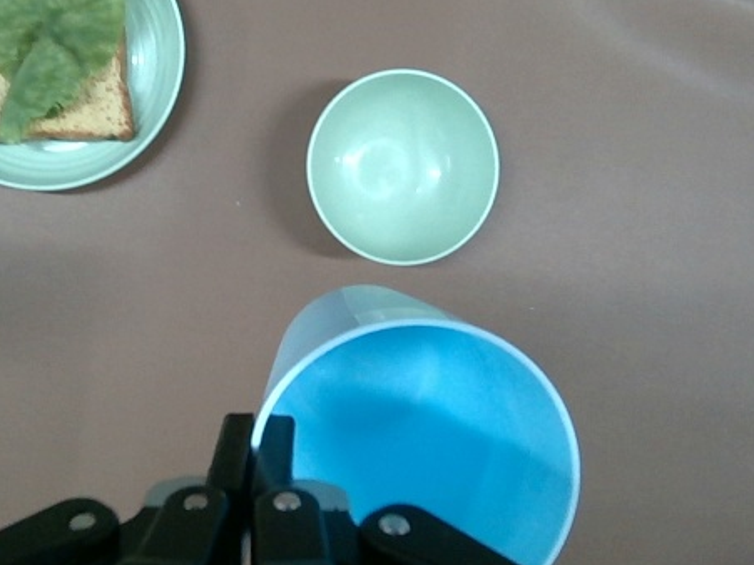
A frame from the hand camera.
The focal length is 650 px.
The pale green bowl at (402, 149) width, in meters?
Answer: 0.134 m
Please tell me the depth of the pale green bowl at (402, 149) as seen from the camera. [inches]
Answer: 19.2 in
